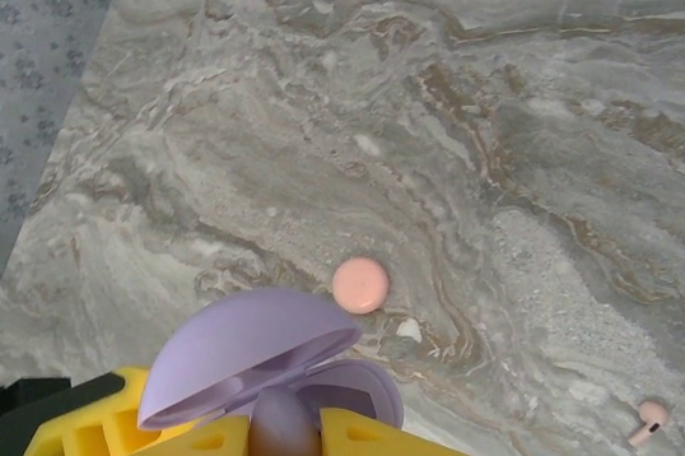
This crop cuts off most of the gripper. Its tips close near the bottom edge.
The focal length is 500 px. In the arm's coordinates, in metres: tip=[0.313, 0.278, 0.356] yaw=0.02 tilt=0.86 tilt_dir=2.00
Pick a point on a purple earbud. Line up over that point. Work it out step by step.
Purple earbud: at (284, 419)
Where the gripper would land: (284, 435)
Offset right in the picture ≈ 0.002 m
Offset up in the picture ≈ 0.003 m
Picture right, in the arm's axes = (cos(yaw), sin(yaw)) = (cos(0.02), sin(0.02)) = (1.000, 0.020)
Picture up, in the arm's axes = (-sin(yaw), cos(yaw)) = (-0.020, 1.000)
Move = offset right * picture right + offset up * picture up = 0.002 * (1.000, 0.020) + 0.003 * (-0.020, 1.000) = (0.002, 0.003) m
New position = tip + move = (0.313, 0.278) + (0.002, 0.003) = (0.315, 0.281) m
Distance to move = sqrt(0.002^2 + 0.003^2) = 0.004 m
Already lined up (within 0.02 m)? 0.004 < 0.02, so yes
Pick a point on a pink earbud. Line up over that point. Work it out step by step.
Pink earbud: at (647, 422)
Where the gripper would land: (284, 435)
Offset right in the picture ≈ 0.116 m
Offset up in the picture ≈ -0.006 m, after correcting for the viewing angle (in raw pixels, the point is above the landing spot)
Picture right, in the arm's axes = (cos(yaw), sin(yaw)) = (cos(0.02), sin(0.02)) = (1.000, 0.020)
Picture up, in the arm's axes = (-sin(yaw), cos(yaw)) = (-0.020, 1.000)
Move = offset right * picture right + offset up * picture up = 0.116 * (1.000, 0.020) + (-0.006) * (-0.020, 1.000) = (0.116, -0.004) m
New position = tip + move = (0.313, 0.278) + (0.116, -0.004) = (0.429, 0.274) m
Distance to move = sqrt(0.116^2 + (-0.004)^2) = 0.116 m
Already lined up (within 0.02 m)? 0.116 >= 0.02, so no
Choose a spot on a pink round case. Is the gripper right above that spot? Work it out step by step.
Pink round case: at (359, 284)
Where the gripper would land: (284, 435)
Offset right in the picture ≈ -0.071 m, after correcting for the viewing angle (in raw pixels, the point is right of the landing spot)
Offset up in the picture ≈ 0.109 m
Picture right, in the arm's axes = (cos(yaw), sin(yaw)) = (cos(0.02), sin(0.02)) = (1.000, 0.020)
Picture up, in the arm's axes = (-sin(yaw), cos(yaw)) = (-0.020, 1.000)
Move = offset right * picture right + offset up * picture up = -0.071 * (1.000, 0.020) + 0.109 * (-0.020, 1.000) = (-0.073, 0.108) m
New position = tip + move = (0.313, 0.278) + (-0.073, 0.108) = (0.240, 0.386) m
Distance to move = sqrt((-0.073)^2 + 0.108^2) = 0.130 m
Lined up (within 0.02 m)? 0.130 >= 0.02, so no
